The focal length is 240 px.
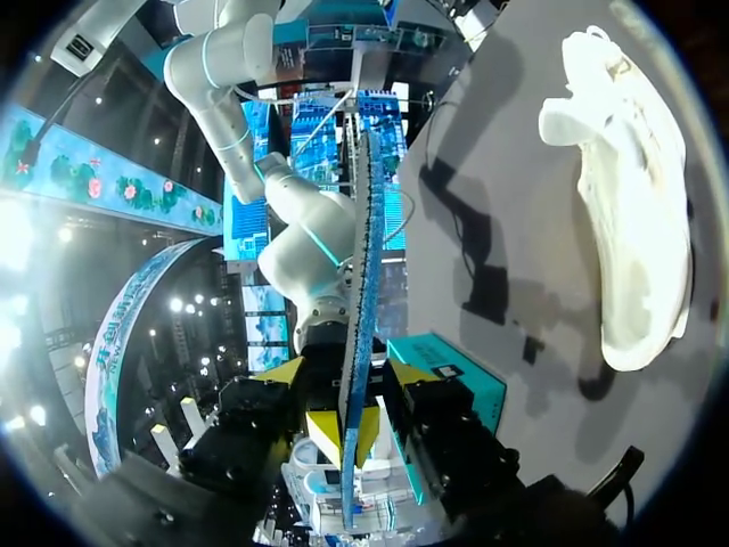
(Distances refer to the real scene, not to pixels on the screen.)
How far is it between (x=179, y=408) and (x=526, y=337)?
6.571 meters

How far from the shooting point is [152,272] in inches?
136.88

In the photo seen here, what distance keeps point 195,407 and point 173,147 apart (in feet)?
19.924

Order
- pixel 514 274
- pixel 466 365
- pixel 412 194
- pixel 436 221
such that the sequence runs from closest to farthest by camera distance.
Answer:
1. pixel 514 274
2. pixel 466 365
3. pixel 436 221
4. pixel 412 194

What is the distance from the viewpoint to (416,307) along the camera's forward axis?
829 mm

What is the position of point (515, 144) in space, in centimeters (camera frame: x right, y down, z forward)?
(23.6, -19.2, 26.4)

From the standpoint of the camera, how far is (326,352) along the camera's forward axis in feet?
0.681

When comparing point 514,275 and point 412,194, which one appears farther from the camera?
point 412,194

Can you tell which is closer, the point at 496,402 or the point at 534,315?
the point at 534,315

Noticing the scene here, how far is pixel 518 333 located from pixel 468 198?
0.278 m

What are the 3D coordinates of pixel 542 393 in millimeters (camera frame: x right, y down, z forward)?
(264, 172, 233)

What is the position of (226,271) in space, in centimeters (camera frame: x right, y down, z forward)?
(-386.1, -3.2, 638.1)

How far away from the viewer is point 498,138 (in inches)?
11.81

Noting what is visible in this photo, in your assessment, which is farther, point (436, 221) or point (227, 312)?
point (227, 312)

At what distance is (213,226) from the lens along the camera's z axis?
5521 millimetres

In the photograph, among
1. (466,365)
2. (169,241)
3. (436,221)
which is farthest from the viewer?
(169,241)

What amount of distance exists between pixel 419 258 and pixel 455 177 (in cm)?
33.5

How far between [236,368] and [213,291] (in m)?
2.588

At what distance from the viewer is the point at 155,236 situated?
154.93 inches

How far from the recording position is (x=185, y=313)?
4.690 metres

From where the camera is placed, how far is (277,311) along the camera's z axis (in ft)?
21.586

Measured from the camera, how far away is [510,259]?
32.6cm

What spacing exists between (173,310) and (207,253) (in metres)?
1.932
